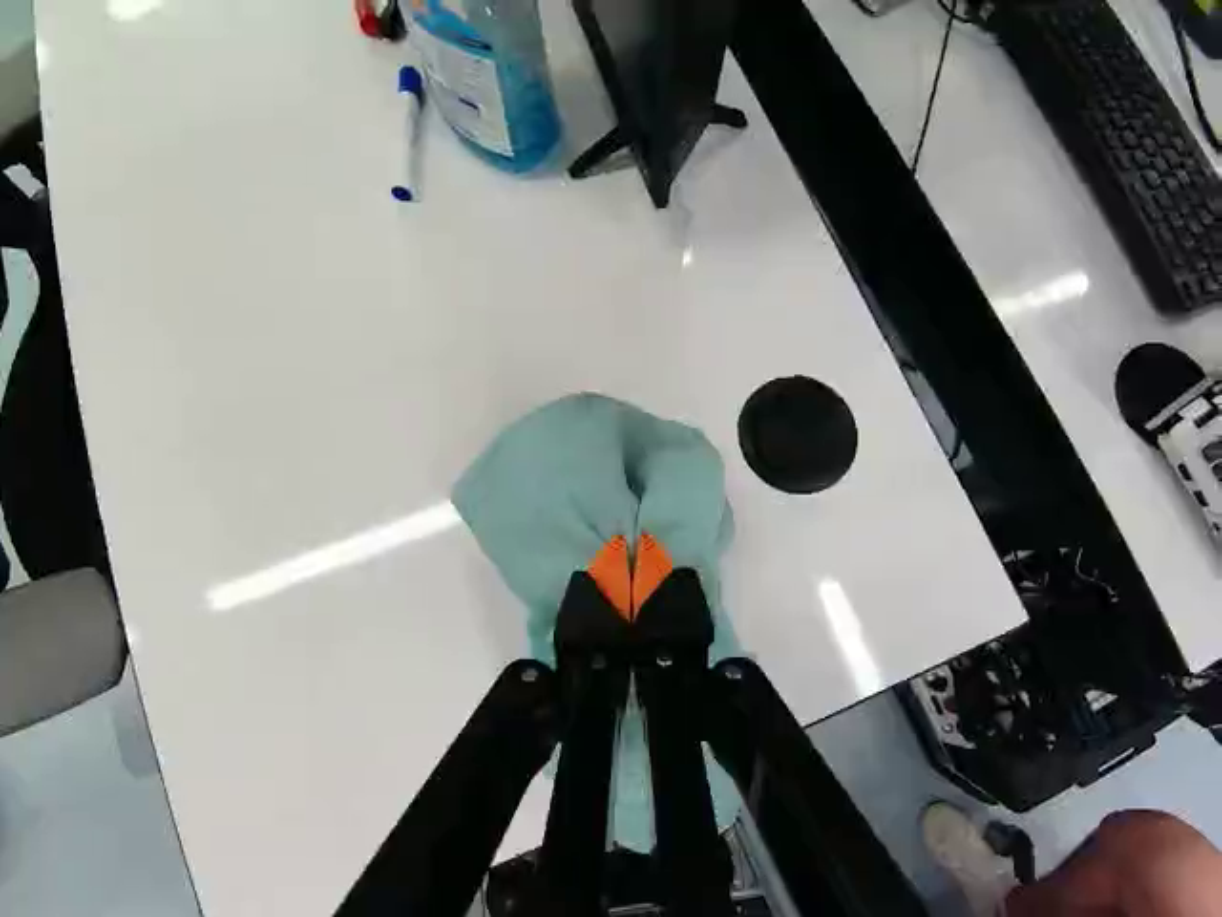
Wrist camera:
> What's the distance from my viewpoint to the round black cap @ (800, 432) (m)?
0.337 m.
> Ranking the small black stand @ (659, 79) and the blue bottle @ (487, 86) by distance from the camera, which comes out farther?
The blue bottle is the farther one.
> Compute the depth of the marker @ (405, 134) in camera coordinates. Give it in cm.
Estimated at 36.4 cm.
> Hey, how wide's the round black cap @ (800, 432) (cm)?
About 8.9 cm, judging by the image.
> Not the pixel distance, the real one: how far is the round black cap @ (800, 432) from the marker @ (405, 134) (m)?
0.393 m
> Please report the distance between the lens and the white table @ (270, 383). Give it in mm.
342 mm, roughly.
